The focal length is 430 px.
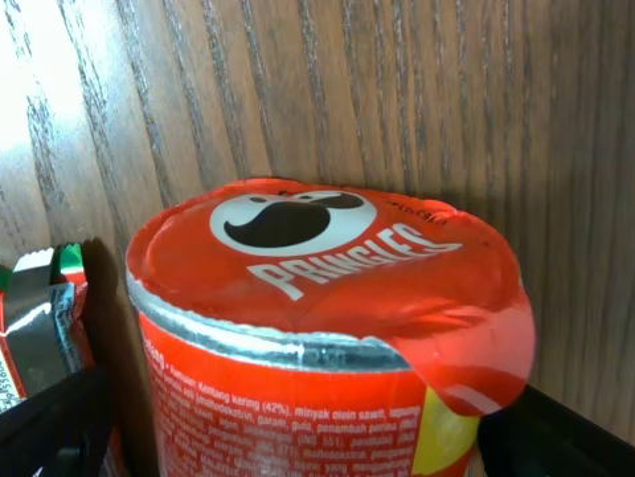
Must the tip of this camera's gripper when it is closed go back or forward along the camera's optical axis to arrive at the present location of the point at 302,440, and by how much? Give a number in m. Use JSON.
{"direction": "back", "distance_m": 0.037}

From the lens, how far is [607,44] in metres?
0.108

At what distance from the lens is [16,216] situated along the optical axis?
0.112m

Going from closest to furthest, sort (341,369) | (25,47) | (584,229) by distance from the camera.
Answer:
(341,369), (25,47), (584,229)

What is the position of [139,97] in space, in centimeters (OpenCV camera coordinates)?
(-4.4, -3.5, 10.3)

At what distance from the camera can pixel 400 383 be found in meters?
0.054

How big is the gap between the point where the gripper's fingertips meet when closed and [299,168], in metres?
0.055

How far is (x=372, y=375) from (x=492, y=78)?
87 mm

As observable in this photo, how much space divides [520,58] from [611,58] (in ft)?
0.074

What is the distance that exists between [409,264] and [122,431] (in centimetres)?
12.4

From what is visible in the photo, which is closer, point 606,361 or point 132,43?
point 132,43

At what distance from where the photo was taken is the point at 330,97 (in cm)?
10.7

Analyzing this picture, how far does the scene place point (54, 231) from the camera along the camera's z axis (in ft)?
0.374

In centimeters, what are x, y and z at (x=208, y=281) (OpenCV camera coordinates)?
(-1.7, 0.6, 6.4)

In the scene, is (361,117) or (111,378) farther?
(111,378)

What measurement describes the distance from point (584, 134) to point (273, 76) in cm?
8.2

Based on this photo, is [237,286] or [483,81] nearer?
[237,286]

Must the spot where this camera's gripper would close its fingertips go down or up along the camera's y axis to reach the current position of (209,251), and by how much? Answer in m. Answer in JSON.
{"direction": "up", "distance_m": 0.032}

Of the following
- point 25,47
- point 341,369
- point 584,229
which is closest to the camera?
point 341,369

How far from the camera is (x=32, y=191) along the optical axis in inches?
4.31

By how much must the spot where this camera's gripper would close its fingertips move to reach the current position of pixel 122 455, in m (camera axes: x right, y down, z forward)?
(-0.057, 0.037, 0.041)

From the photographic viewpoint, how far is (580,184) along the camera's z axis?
121 millimetres

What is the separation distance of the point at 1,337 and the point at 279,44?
10.2cm

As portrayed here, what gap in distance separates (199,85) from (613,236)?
0.121m

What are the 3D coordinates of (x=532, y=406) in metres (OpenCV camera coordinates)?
(0.037, 0.029, 0.077)

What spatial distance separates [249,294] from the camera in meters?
0.060

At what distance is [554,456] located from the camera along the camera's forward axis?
0.227 feet
